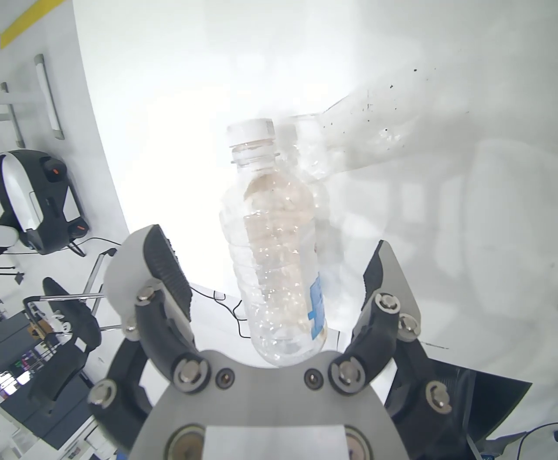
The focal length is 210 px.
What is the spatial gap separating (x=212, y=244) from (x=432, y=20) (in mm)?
238

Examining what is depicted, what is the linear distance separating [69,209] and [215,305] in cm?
121.6

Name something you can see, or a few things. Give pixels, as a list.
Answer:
- clear plastic bottle [275, 279]

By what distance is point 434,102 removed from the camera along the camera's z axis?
4.49 inches

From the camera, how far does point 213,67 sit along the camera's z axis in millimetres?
153

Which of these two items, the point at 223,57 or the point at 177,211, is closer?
the point at 223,57

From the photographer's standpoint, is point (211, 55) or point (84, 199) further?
point (84, 199)

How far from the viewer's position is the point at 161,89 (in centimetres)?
17.7

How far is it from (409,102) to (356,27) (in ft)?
0.176

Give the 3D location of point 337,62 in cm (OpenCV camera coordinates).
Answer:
(4.1, -10.5, 12.4)

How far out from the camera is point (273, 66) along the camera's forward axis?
5.44 inches

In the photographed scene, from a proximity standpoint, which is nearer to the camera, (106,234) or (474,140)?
(474,140)

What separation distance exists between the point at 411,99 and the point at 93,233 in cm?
198.6

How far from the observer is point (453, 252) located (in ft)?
0.469

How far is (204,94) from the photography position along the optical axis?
16.4cm

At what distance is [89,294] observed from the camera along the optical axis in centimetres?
114.7

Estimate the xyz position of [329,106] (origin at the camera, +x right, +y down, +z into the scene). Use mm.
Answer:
(38, -84, 136)

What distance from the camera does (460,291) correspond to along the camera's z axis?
0.497ft
